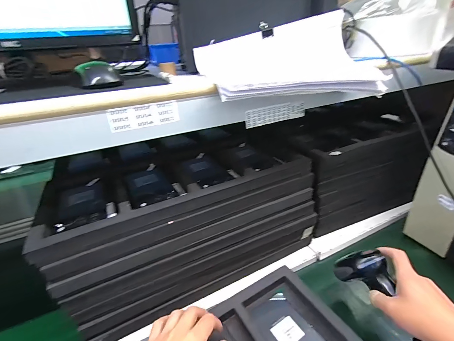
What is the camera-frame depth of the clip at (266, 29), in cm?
46.9
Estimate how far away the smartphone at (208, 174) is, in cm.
51.2
